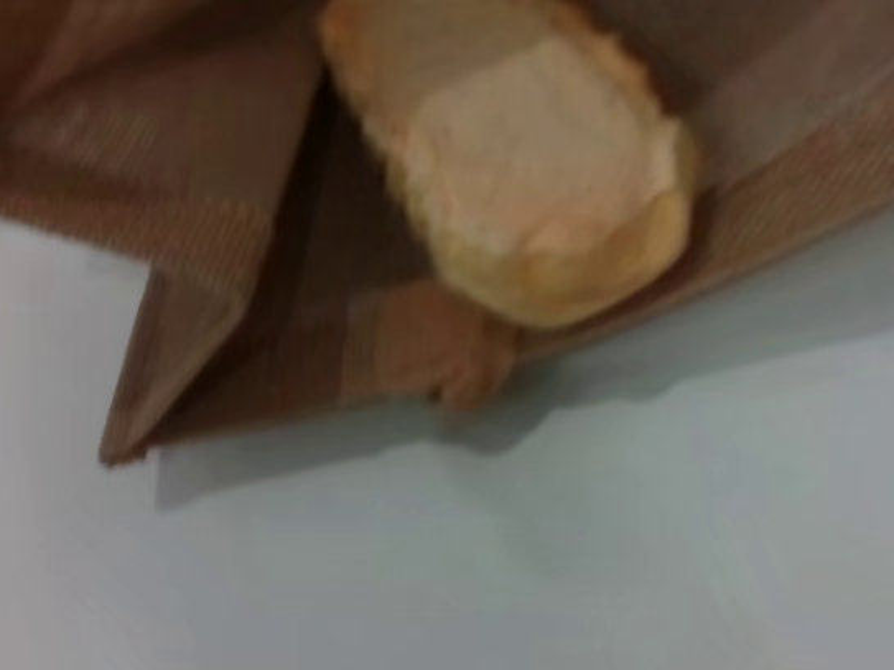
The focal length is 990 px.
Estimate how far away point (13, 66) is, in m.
0.238
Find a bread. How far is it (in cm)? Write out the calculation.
Pixel: (540, 172)
Opposite edges: (395, 196), (632, 61)
Size in pixels = √((632 − 395)² + (196 − 61)²) = 273 px
Actual size ≈ 6.2 cm
Depth = focal length × actual size / size in pixels = 990 × 6.2 / 273 = 22.5 cm
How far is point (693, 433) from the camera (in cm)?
23.2
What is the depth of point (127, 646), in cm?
26.8
